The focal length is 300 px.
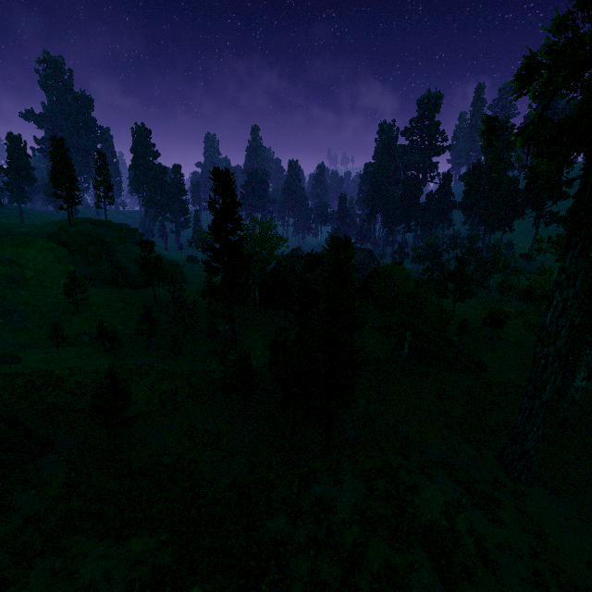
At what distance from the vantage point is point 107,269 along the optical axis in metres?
55.7

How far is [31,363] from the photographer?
3078 cm

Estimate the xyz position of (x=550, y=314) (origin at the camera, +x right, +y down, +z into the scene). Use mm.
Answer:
(13883, 983, 16125)

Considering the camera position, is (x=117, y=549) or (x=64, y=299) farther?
(x=64, y=299)

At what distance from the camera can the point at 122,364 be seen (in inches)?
1334

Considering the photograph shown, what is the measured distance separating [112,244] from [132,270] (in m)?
7.34

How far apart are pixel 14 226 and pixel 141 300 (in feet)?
115

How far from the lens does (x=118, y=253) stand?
5919 centimetres

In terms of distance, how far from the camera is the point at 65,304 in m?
44.3

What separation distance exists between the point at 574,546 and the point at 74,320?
53703 millimetres

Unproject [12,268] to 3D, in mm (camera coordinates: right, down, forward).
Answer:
(-45496, -4379, 47500)

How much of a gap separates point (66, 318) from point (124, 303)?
8826 mm

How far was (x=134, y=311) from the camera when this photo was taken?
48625 millimetres

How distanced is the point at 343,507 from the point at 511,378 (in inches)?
1167

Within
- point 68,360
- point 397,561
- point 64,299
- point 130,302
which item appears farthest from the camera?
point 130,302

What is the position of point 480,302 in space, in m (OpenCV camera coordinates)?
(41.65, 1.36, 66.81)

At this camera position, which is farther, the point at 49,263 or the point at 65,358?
the point at 49,263

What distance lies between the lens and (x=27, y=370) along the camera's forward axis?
29344 millimetres

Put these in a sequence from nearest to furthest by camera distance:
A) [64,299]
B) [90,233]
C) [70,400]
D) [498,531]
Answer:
[498,531] < [70,400] < [64,299] < [90,233]

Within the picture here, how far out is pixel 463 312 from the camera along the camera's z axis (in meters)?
59.1

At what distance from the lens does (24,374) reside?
28.6m

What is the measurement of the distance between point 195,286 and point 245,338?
28.2m

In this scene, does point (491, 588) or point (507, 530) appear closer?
point (491, 588)
